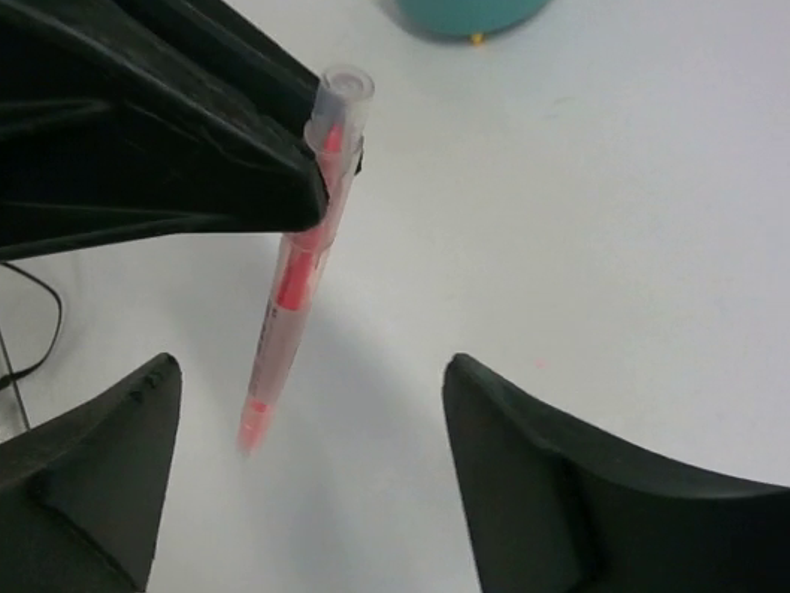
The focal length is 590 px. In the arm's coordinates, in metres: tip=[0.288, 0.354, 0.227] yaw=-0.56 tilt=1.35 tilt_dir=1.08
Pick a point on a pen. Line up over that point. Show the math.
Pen: at (336, 123)
Going straight down, the gripper lands at: (311, 369)
Gap right in the image ≈ 0.026 m
Gap up in the image ≈ 0.011 m
Image right, in the arm's axes = (cos(yaw), sin(yaw)) = (cos(-0.56), sin(-0.56)) = (0.847, -0.531)
Image up, in the arm's axes = (-sin(yaw), cos(yaw)) = (0.531, 0.847)
Move = gap right · image right + gap up · image up = 0.026 · (0.847, -0.531) + 0.011 · (0.531, 0.847) = (0.028, -0.004) m
New position = tip + move = (0.288, 0.354) + (0.028, -0.004) = (0.316, 0.350) m
Length of the move = √(0.028² + (-0.004)²) = 0.028 m
Already lined up (within 0.02 m)? 0.028 ≥ 0.02, so no
